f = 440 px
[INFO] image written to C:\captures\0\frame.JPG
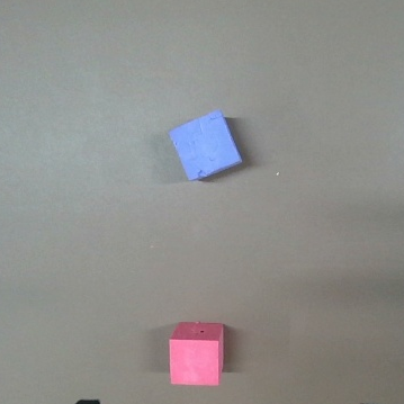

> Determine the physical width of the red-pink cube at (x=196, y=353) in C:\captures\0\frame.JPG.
Approximately 6.5 cm.
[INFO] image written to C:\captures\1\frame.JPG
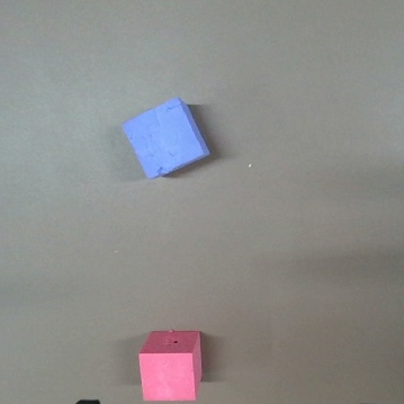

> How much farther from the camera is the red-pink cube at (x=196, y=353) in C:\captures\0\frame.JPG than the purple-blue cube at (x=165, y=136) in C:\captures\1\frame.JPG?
10.4 cm.
